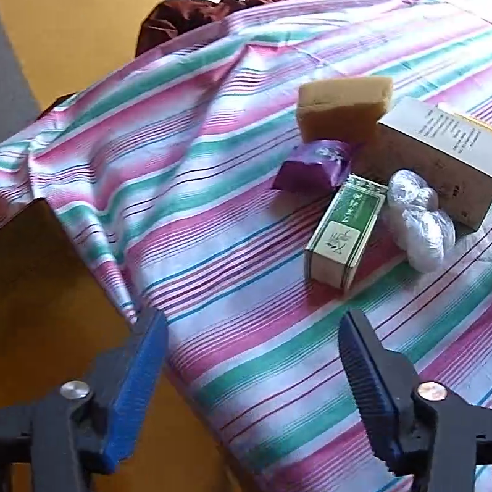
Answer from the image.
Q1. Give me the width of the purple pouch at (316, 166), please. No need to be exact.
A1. ~0.05 m

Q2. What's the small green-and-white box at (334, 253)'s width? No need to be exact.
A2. ~0.03 m

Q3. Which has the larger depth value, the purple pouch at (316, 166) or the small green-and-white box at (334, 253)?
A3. The purple pouch

